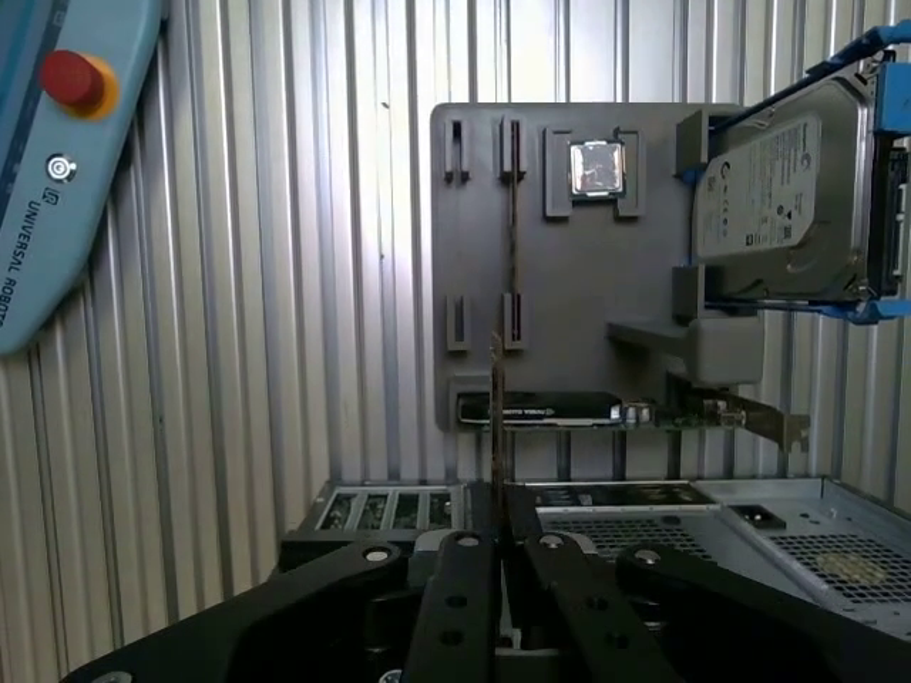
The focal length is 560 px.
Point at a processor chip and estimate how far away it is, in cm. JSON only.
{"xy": [597, 170], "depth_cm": 35.3}
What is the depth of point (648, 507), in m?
0.339
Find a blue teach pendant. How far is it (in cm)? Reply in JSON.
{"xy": [57, 158], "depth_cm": 32.8}
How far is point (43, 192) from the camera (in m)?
0.331
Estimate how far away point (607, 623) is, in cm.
8.1
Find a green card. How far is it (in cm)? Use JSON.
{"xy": [570, 410], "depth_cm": 30.8}
